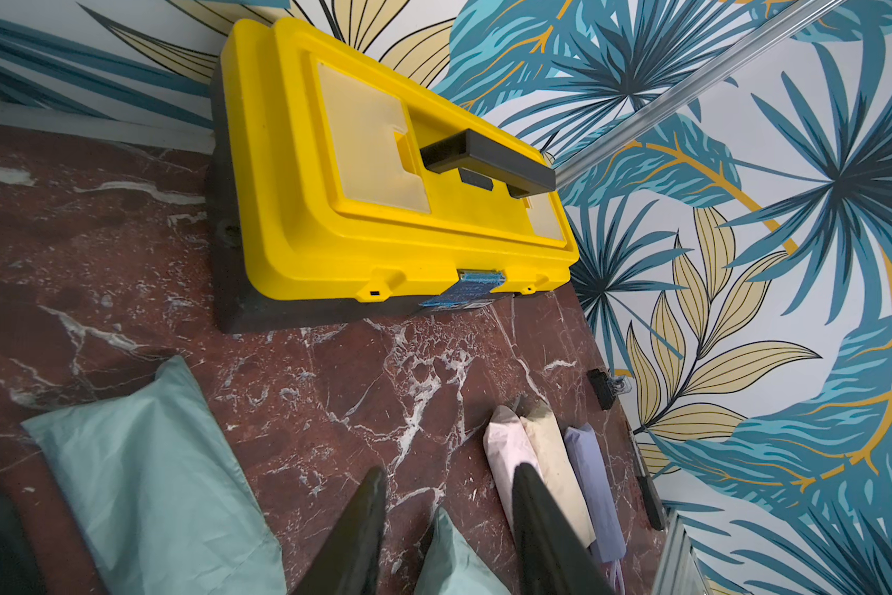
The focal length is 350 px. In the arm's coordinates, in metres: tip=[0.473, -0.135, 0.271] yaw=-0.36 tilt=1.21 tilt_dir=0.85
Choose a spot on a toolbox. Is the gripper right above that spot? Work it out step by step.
Toolbox: at (383, 152)
Spot straight below the gripper: (211, 511)
Error right in the picture: about 0.000 m
Error up in the picture: about 0.187 m
Picture right, in the arm's axes = (cos(yaw), sin(yaw)) = (cos(-0.36), sin(-0.36)) = (0.936, -0.352)
Picture up, in the arm's axes = (-sin(yaw), cos(yaw)) = (0.352, 0.936)
Move = error right * picture right + error up * picture up = 0.000 * (0.936, -0.352) + 0.187 * (0.352, 0.936) = (0.066, 0.175) m
Target = tip + move = (0.473, -0.135) + (0.066, 0.175) = (0.539, 0.040) m
Distance to move = sqrt(0.066^2 + 0.175^2) = 0.187 m
Lined up (within 0.02 m)? 0.187 >= 0.02, so no
